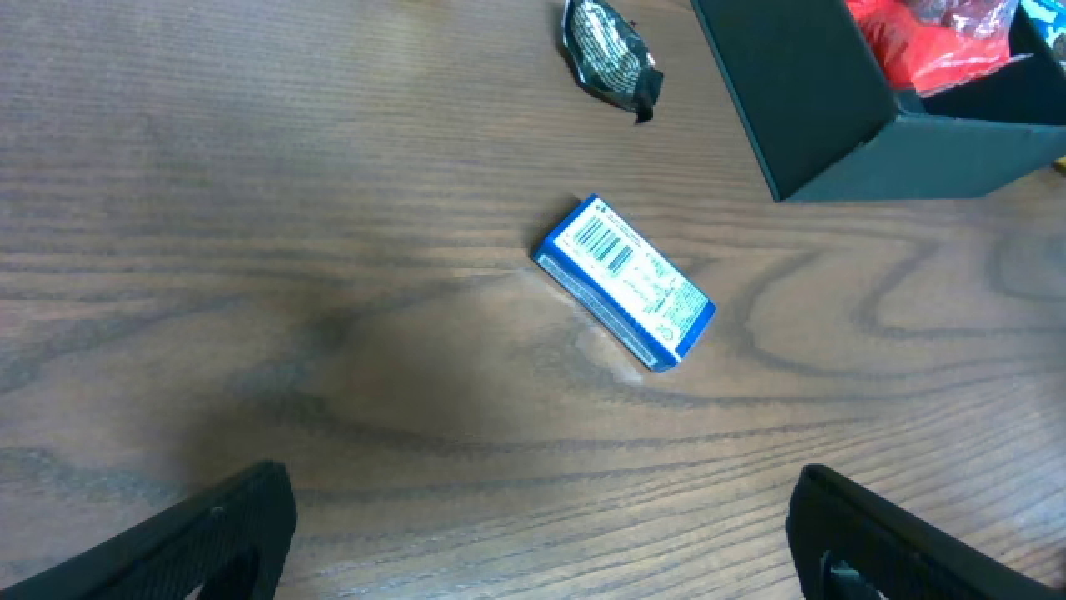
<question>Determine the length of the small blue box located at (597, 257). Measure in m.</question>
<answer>0.075 m</answer>
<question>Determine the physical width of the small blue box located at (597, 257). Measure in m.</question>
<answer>0.039 m</answer>
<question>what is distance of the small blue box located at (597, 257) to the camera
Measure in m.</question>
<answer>0.228 m</answer>
